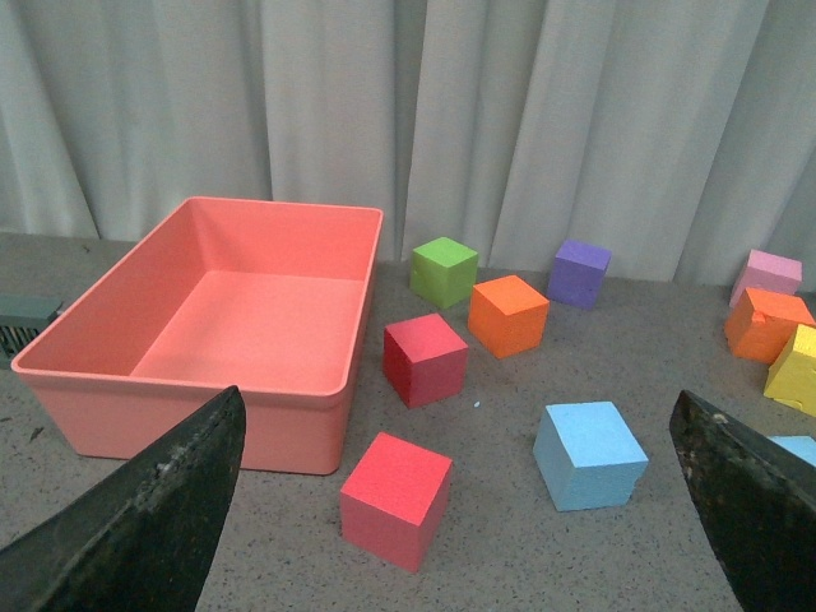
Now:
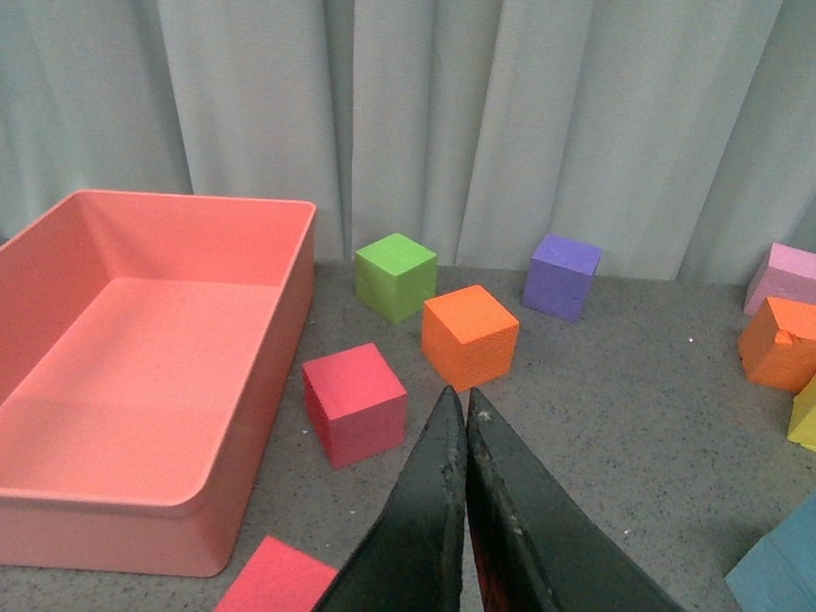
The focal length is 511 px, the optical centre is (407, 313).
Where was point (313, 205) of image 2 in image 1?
[380, 211]
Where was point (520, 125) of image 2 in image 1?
[546, 150]
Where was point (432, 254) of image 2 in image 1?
[474, 252]
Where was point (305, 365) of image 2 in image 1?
[386, 327]
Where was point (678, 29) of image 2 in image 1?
[671, 77]
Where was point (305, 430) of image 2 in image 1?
[382, 382]
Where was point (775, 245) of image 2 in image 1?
[754, 251]
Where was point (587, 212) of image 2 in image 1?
[598, 222]
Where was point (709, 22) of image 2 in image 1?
[694, 72]
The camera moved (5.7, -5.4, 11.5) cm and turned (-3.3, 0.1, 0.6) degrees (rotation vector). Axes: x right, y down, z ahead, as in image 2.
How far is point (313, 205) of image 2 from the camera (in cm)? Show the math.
Match in image 1: (380, 211)
Lens distortion: small
Without the rotation = (380, 211) rotated by (3.3, -0.1, -0.6) degrees = (378, 180)
Disparity in x = 378 - 313 = 65 px
Pixels from centre = 378 - 407 = -29 px
Depth = (focal length × move right - pixels from centre × move ahead) / disparity = (511 × 5.7 - (-29) × 11.5) / 65 = (2912.7 - (-333.5)) / 65 = 3246.2 / 65 = 49.9 cm
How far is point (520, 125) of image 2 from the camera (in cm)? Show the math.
Match in image 1: (546, 150)
Lens distortion: small
Without the rotation = (546, 150) rotated by (3.3, -0.1, -0.6) degrees = (546, 116)
Disparity in x = 546 - 520 = 26 px
Pixels from centre = 546 - 407 = 139 px
Depth = (focal length × move right - pixels from centre × move ahead) / disparity = (511 × 5.7 - 139 × 11.5) / 26 = (2912.7 - 1598.5) / 26 = 1314.2 / 26 = 50.5 cm
